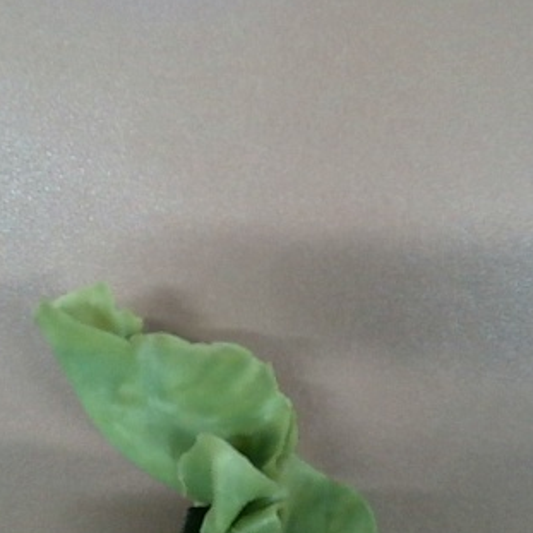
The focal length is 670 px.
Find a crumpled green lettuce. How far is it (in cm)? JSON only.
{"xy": [199, 420], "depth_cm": 15.5}
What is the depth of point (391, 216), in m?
0.178
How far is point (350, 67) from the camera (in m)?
0.173
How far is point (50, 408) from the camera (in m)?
0.178
